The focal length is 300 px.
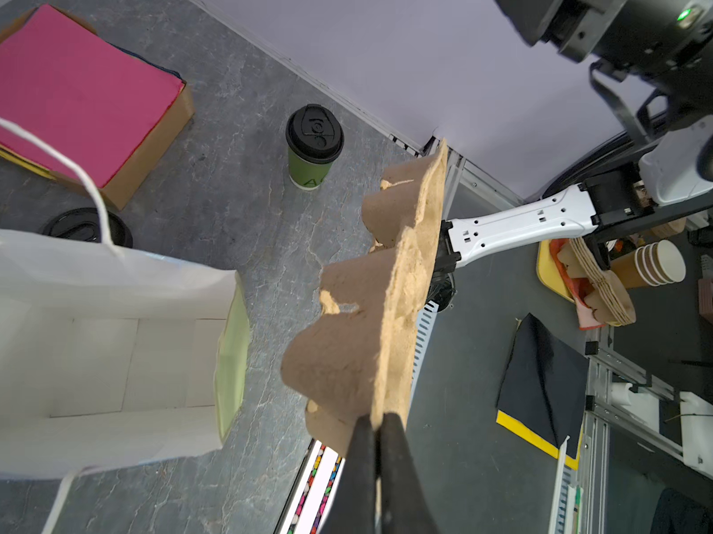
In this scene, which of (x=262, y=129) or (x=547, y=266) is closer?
(x=262, y=129)

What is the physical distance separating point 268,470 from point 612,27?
535mm

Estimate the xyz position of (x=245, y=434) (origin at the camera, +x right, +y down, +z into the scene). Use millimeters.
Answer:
(-152, 217, 428)

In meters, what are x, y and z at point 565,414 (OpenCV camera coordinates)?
(0.418, 0.275, 0.580)

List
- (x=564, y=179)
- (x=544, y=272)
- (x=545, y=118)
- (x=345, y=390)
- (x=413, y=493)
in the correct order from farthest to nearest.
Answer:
1. (x=544, y=272)
2. (x=564, y=179)
3. (x=545, y=118)
4. (x=345, y=390)
5. (x=413, y=493)

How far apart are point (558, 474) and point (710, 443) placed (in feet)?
1.266

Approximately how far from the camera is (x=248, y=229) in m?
0.505

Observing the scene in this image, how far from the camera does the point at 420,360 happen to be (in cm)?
53.2

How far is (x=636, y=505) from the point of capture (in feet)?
2.122

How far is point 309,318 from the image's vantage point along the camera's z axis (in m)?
0.495

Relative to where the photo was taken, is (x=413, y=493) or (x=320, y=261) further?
(x=320, y=261)

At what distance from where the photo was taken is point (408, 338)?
0.145 m

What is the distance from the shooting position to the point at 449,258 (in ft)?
1.397

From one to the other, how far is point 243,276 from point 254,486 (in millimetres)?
274

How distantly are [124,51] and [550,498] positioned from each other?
3.272ft

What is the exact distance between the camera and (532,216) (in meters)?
0.411

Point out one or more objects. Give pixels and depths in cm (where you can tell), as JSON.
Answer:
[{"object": "takeout coffee", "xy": [313, 146], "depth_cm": 44.4}, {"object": "brown pulp cup carrier", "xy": [356, 333]}, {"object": "open white paper bag", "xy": [77, 346]}]

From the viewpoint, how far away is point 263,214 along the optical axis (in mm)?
520
